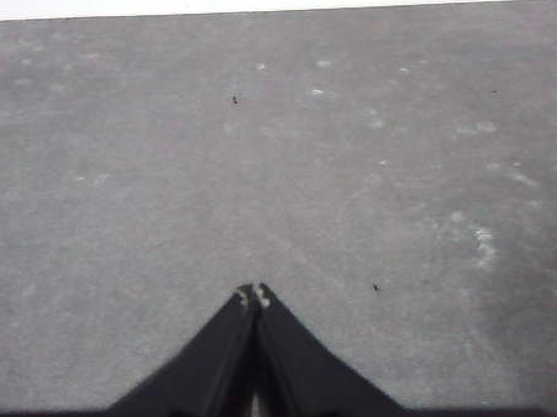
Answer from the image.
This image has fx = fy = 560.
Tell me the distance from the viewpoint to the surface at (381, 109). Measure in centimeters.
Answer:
around 48.8 cm
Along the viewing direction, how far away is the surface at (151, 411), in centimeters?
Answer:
around 7.8 cm
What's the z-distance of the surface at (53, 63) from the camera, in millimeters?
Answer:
around 586 mm
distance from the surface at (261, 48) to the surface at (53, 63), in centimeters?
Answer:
around 22.4 cm
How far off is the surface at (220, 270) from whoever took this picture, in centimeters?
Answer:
around 31.6 cm
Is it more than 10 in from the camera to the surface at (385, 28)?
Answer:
yes
